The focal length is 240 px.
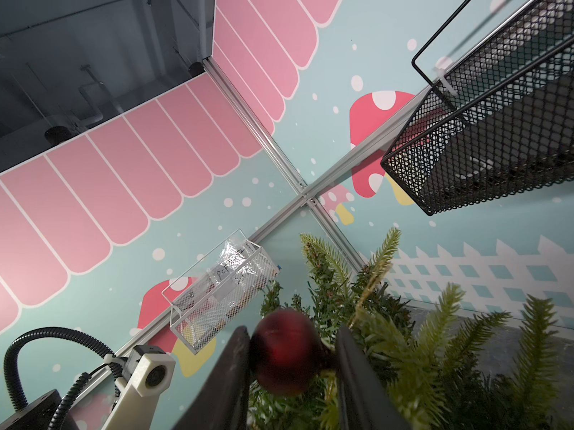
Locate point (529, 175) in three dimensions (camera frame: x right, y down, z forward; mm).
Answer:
(182, -27, 172)

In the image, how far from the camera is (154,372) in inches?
10.36

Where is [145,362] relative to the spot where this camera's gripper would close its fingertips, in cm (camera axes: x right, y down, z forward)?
(-15.5, 9.4, 16.4)

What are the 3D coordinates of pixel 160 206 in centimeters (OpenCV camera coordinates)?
(-35.9, -2.4, 69.8)

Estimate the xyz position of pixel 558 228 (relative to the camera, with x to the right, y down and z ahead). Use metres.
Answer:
(0.387, 0.017, 0.329)

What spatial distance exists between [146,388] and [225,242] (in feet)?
1.40

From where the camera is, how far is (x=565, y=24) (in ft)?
0.67

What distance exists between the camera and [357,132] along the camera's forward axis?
0.52m

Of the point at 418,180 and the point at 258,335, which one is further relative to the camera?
the point at 418,180

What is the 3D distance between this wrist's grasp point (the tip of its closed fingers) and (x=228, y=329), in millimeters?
674

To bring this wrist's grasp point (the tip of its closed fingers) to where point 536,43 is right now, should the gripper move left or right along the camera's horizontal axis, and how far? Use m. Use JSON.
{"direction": "right", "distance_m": 0.237}

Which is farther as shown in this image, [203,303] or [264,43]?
[264,43]

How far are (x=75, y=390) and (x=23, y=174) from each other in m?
0.64

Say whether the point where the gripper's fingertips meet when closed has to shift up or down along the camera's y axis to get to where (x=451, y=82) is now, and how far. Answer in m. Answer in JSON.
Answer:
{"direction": "up", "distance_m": 0.204}

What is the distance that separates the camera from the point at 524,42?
0.741ft

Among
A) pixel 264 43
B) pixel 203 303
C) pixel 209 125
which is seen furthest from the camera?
pixel 209 125

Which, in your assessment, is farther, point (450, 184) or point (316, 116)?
point (316, 116)

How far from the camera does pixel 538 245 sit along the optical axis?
36.1 centimetres

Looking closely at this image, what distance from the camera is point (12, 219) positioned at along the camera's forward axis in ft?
1.97

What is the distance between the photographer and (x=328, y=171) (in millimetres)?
610

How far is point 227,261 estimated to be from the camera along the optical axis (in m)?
0.66

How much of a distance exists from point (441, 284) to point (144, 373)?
0.62 meters

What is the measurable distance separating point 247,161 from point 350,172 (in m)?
0.35

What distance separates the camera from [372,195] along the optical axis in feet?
1.95

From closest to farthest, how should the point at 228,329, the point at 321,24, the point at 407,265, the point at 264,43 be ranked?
the point at 321,24, the point at 264,43, the point at 407,265, the point at 228,329

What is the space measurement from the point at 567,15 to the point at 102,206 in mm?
881

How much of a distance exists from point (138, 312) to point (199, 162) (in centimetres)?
41.6
